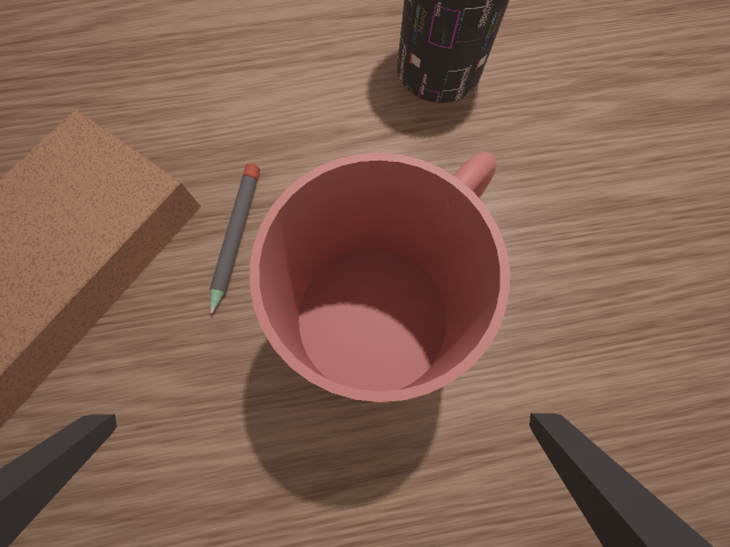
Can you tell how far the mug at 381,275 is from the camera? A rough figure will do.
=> 0.22 meters
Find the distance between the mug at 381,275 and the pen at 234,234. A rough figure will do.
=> 0.08 meters
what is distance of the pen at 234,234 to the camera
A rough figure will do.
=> 0.23 meters
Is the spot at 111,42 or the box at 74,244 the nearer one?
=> the box at 74,244
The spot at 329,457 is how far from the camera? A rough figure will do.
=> 0.20 meters
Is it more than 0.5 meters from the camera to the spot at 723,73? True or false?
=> false
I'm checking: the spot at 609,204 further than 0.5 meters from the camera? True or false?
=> false
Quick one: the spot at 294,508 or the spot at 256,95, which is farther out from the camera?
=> the spot at 256,95
